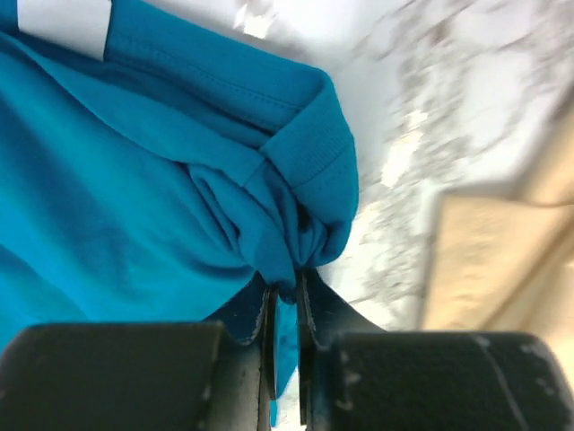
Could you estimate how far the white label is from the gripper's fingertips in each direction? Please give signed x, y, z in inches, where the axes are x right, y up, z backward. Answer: (-2.8, 3.3, 1.3)
